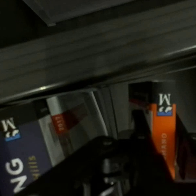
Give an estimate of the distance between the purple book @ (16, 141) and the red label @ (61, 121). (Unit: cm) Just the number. 4
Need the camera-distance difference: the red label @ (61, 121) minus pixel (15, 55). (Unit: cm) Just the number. 5
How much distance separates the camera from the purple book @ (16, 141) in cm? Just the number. 14
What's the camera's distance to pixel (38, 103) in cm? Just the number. 14
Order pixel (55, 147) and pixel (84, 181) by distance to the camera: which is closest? pixel (84, 181)
